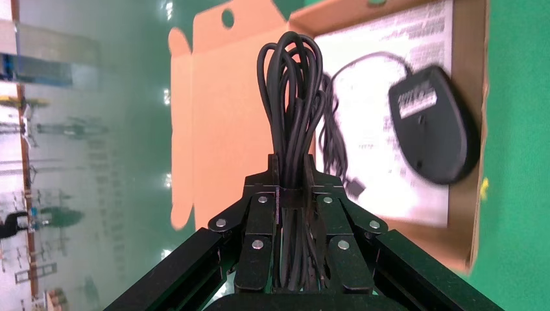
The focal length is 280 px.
[request] Estimate the distance from the camera to the spot at pixel (469, 275).
[1] 0.24 meters
[2] 0.12 meters
[3] 0.49 meters
[reply] 1
[request] Estimate the distance from the camera to the box lid located at (220, 116).
[1] 0.89 meters
[2] 0.40 meters
[3] 0.18 meters
[reply] 2
[request] Estimate the distance from the camera to the spot at pixel (414, 258).
[1] 0.09 meters
[2] 0.19 meters
[reply] 1
[request] Estimate the distance from the camera to the spot at pixel (445, 238).
[1] 0.12 meters
[2] 0.25 meters
[3] 0.49 meters
[reply] 2
[request] Estimate the distance from the camera to the spot at pixel (205, 127).
[1] 0.43 meters
[2] 0.22 meters
[3] 0.84 meters
[reply] 1
[request] Estimate the distance from the camera to the spot at pixel (465, 37).
[1] 0.37 meters
[2] 0.60 meters
[3] 0.23 meters
[4] 0.96 meters
[reply] 3
